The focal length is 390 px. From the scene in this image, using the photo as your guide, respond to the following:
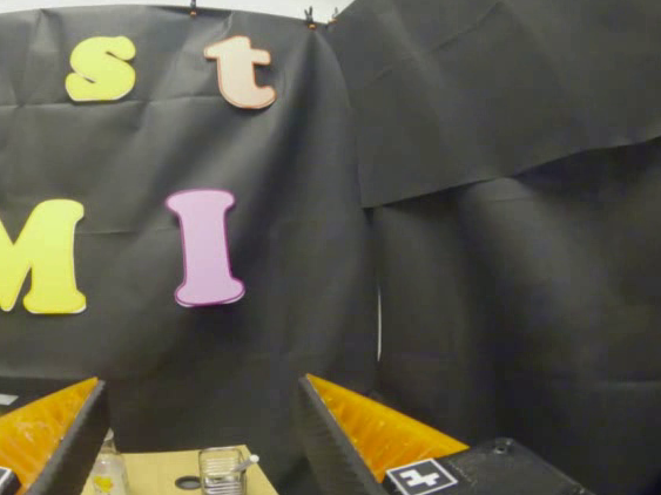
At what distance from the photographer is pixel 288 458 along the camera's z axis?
2.926 feet

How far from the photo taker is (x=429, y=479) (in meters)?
0.078

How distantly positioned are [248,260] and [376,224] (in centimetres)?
35.9

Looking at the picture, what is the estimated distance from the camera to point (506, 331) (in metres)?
0.695

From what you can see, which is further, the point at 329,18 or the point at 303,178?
the point at 329,18

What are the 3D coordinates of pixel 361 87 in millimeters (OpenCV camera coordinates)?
(121, -517, 1022)

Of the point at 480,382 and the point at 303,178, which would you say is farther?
the point at 303,178

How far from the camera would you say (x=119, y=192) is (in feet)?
2.525

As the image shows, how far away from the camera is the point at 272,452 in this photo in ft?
2.872

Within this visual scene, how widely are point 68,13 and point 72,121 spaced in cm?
47.2

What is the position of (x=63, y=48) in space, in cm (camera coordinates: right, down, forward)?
(-68.3, -65.2, 72.0)

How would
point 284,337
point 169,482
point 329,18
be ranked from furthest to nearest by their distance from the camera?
point 329,18 → point 284,337 → point 169,482

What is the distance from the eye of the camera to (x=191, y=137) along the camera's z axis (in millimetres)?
860

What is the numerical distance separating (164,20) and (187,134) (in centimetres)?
48.4

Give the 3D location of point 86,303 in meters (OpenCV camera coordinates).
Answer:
(-0.533, 0.150, 0.705)

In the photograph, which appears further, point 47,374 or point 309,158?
point 309,158

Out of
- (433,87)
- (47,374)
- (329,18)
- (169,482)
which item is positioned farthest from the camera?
(329,18)

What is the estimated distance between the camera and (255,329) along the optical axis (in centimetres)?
89.1

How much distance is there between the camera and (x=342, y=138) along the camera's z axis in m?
1.042

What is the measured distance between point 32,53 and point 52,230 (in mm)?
610

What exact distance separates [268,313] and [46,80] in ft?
3.022

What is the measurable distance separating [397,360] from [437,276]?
26.8cm

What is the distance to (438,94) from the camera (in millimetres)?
812
